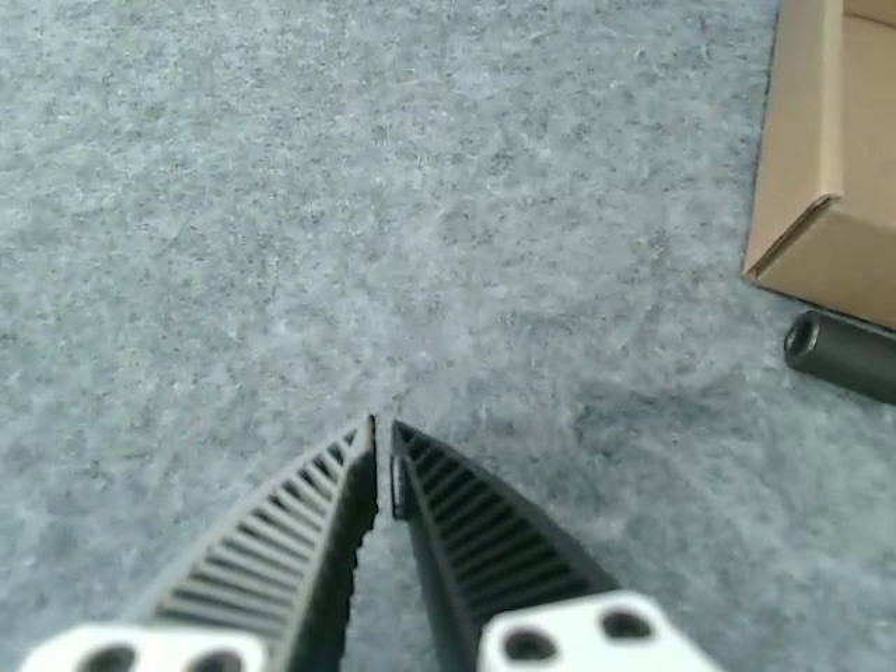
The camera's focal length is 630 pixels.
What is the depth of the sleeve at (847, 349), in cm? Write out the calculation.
Real span ≈ 1.8 cm
Endpoints: (834, 384), (856, 325)
Apparent span = √((856 − 834)² + (384 − 325)²) = 63 px
Depth = focal length × real span / apparent span = 630 × 1.8 / 63 = 18.0 cm
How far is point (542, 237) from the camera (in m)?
0.213
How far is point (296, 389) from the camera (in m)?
0.185
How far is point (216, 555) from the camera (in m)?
0.089
